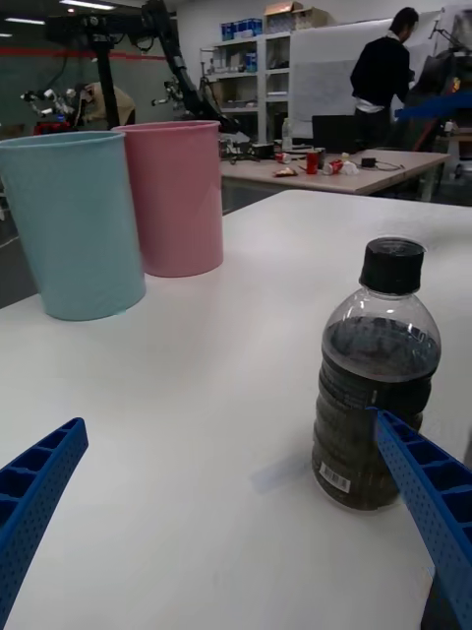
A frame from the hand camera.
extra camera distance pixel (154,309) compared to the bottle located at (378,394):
33.1 cm
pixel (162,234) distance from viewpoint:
59.8 cm
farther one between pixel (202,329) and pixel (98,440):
Pixel (202,329)
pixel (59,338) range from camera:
49.4 cm
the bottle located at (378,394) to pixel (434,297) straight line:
37.8 cm
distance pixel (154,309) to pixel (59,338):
13.0 cm
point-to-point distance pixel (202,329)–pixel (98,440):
19.7 cm
